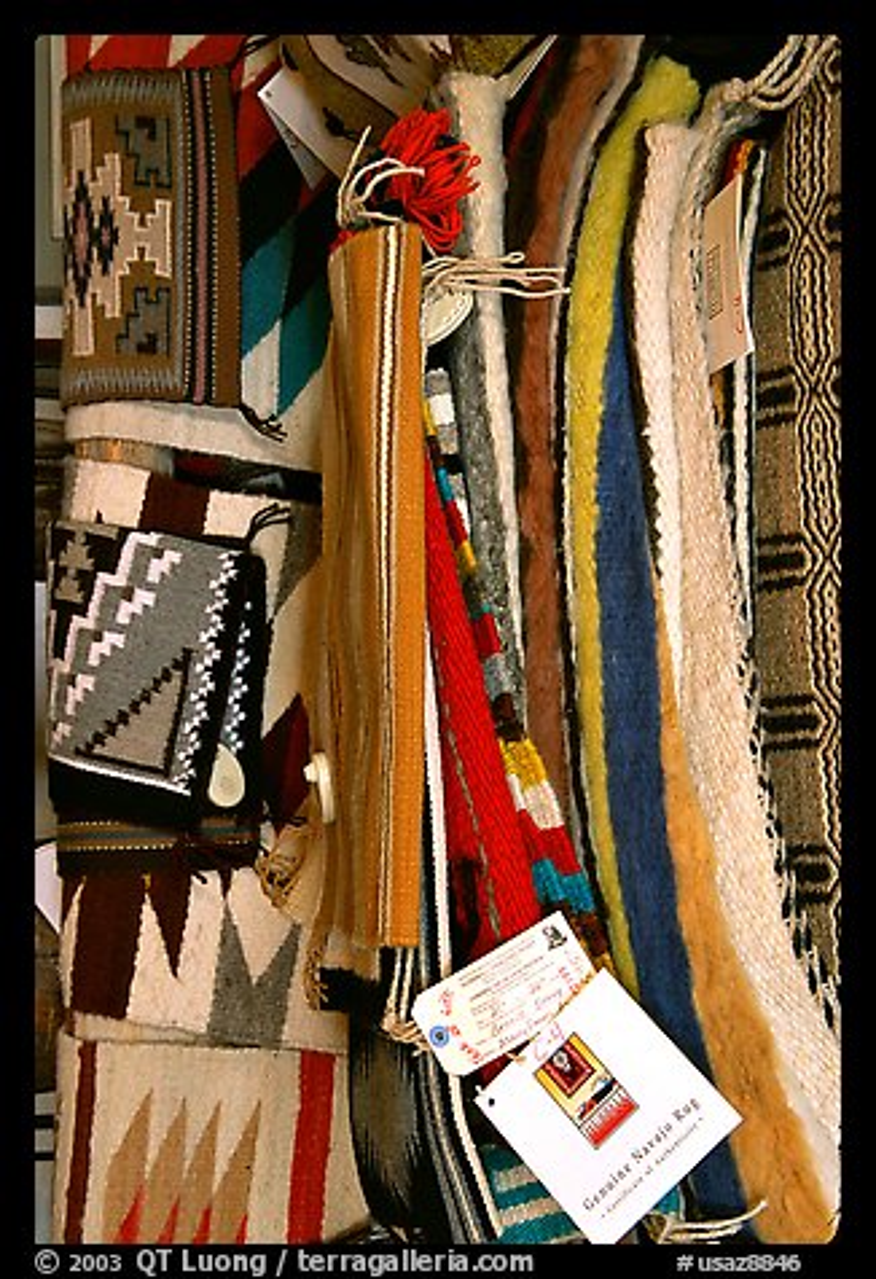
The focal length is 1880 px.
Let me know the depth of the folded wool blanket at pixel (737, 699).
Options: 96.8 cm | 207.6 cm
96.8 cm
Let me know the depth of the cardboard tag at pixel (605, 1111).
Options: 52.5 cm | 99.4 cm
99.4 cm
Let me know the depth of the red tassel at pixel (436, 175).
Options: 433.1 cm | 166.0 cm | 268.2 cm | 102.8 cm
102.8 cm
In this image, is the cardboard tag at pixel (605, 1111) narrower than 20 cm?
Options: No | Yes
Yes
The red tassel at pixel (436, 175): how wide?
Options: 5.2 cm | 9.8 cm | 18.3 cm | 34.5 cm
5.2 cm
